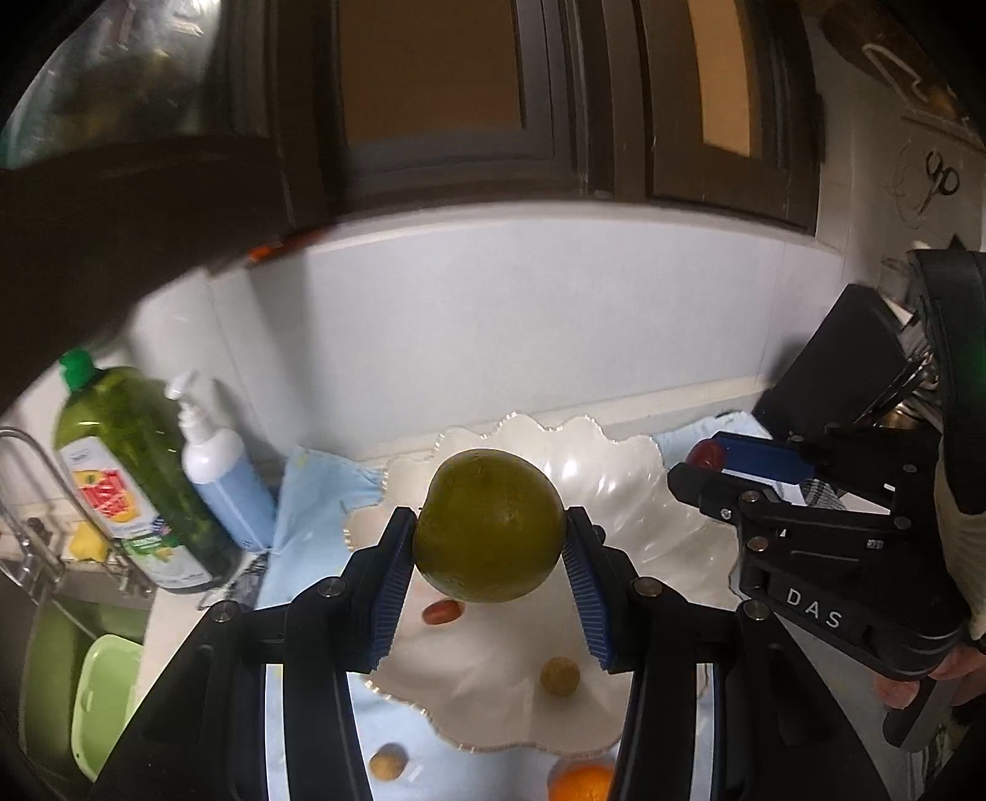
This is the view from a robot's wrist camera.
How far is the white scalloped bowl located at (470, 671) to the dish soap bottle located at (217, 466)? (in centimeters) approx. 24.9cm
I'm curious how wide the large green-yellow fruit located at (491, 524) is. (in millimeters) approx. 41mm
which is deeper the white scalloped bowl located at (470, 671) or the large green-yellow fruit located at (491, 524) the white scalloped bowl
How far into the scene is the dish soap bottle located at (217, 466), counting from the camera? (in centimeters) approx. 24.7cm
